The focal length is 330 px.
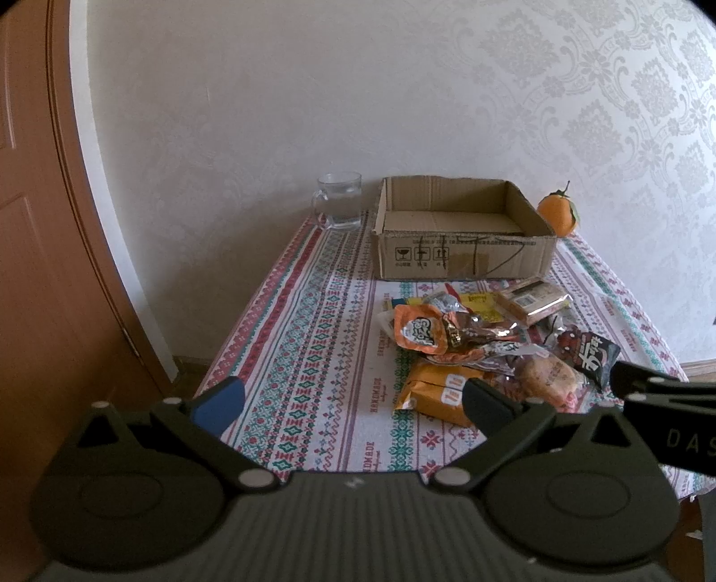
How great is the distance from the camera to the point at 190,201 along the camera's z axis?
699 millimetres

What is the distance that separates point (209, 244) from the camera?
76.1cm

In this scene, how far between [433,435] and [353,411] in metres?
0.075

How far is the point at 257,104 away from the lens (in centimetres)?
56.0

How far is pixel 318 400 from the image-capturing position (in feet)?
0.980

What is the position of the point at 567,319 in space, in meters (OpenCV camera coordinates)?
(0.248, 0.022, 0.329)

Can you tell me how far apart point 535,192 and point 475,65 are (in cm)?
28.4

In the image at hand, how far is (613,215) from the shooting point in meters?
0.571

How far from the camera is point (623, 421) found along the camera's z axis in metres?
0.065

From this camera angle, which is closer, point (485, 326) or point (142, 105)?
point (485, 326)

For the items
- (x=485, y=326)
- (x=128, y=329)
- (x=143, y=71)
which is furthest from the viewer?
(x=128, y=329)

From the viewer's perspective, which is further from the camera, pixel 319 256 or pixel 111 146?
pixel 111 146

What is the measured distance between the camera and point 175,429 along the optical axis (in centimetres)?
7.3

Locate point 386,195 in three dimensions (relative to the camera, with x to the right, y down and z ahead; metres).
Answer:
(0.064, -0.206, 0.627)

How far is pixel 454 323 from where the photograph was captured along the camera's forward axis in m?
0.324

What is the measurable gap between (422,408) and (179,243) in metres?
0.753

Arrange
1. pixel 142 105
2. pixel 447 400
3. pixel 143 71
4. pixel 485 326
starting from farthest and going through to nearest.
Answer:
pixel 142 105 > pixel 143 71 > pixel 485 326 > pixel 447 400

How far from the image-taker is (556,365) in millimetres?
273

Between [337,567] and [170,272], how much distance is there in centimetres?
94.8

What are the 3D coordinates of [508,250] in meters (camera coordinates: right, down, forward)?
(0.203, -0.066, 0.400)

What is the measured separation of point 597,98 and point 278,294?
2.355 ft

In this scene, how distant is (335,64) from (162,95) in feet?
1.305

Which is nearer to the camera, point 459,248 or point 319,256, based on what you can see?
point 459,248
